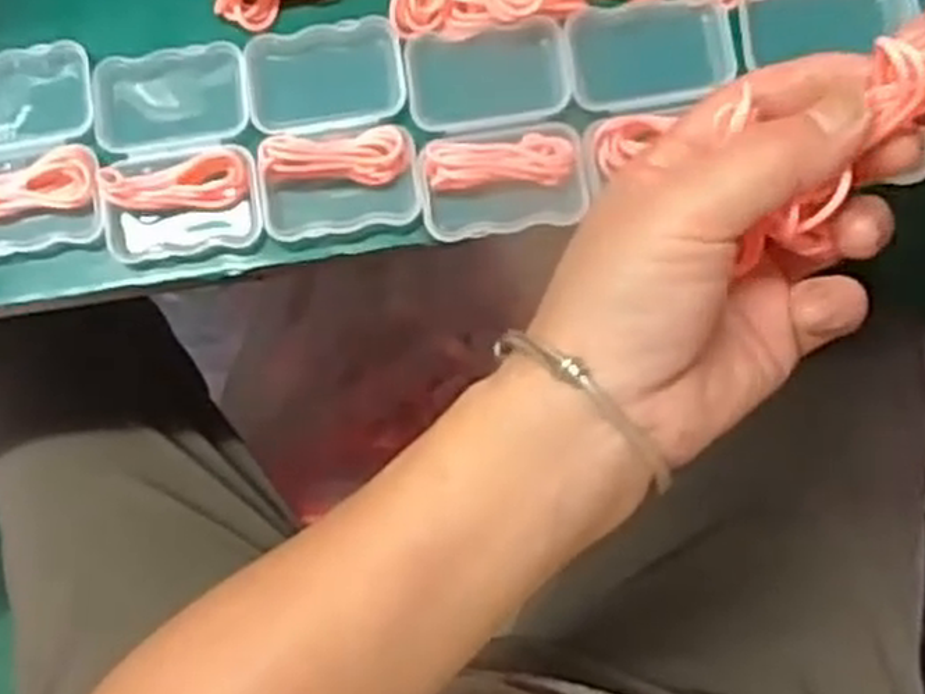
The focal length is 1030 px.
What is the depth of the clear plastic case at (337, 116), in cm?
36.4
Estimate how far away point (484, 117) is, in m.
0.349
